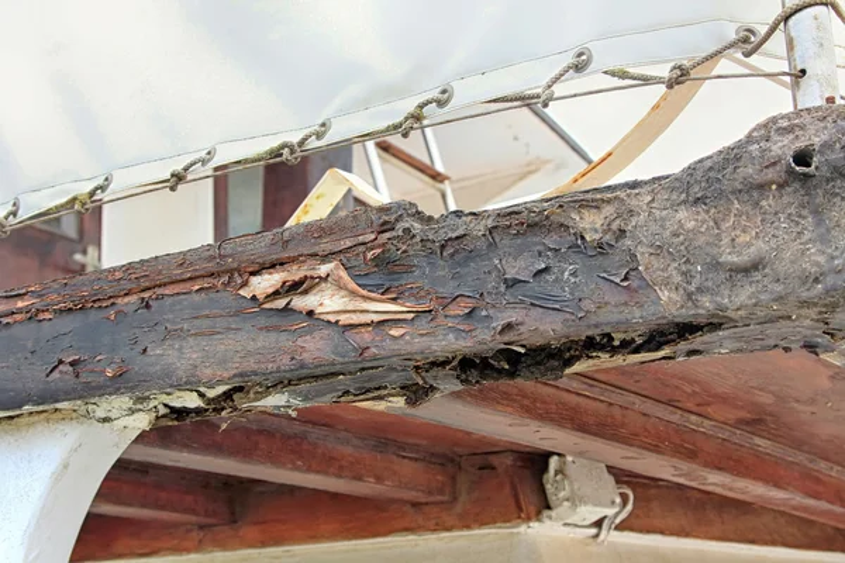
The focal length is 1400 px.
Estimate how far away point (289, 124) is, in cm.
149.1
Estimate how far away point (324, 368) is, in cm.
132.3
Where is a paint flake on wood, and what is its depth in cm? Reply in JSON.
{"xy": [324, 294], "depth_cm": 132.8}
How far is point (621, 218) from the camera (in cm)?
122.2
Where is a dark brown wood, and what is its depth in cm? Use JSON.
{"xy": [300, 458], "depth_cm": 185.7}
